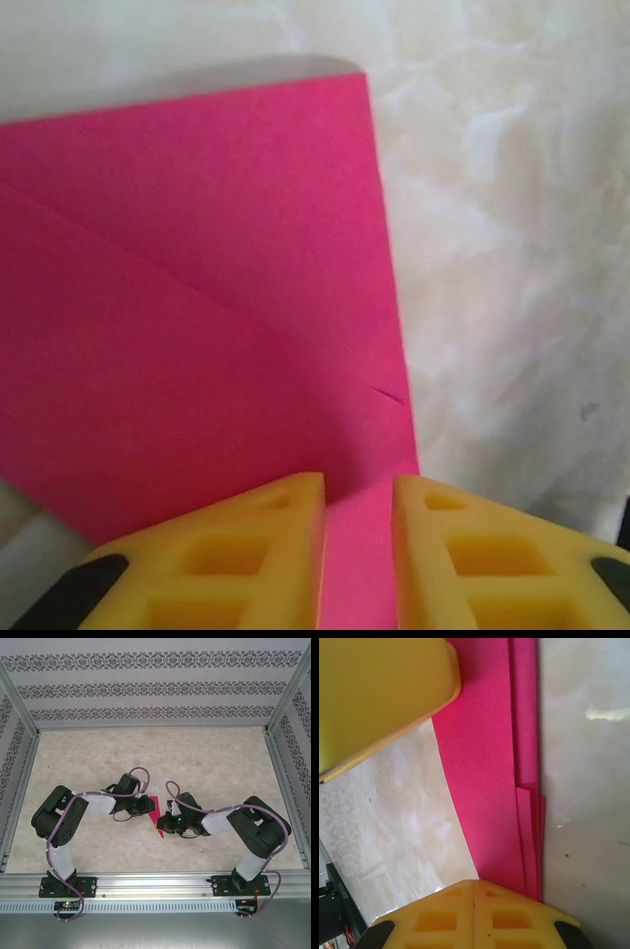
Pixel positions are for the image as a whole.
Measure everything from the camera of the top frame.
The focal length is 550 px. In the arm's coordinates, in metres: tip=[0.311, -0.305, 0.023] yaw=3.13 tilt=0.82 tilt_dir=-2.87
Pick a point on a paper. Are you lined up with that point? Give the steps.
Paper: at (169, 311)
Spot straight below the gripper: (340, 488)
Offset right in the image ≈ -0.027 m
Offset up in the image ≈ 0.037 m
Image right, in the arm's axes = (cos(yaw), sin(yaw)) = (cos(3.13), sin(3.13)) = (-1.000, 0.012)
Image up, in the arm's axes = (-sin(yaw), cos(yaw)) = (-0.012, -1.000)
Move = offset right · image right + offset up · image up = -0.027 · (-1.000, 0.012) + 0.037 · (-0.012, -1.000) = (0.027, -0.037) m
New position = tip + move = (0.311, -0.305) + (0.027, -0.037) = (0.338, -0.342) m
Length of the move = √(0.027² + (-0.037)²) = 0.046 m
Lined up (within 0.02 m)? 0.046 ≥ 0.02, so no
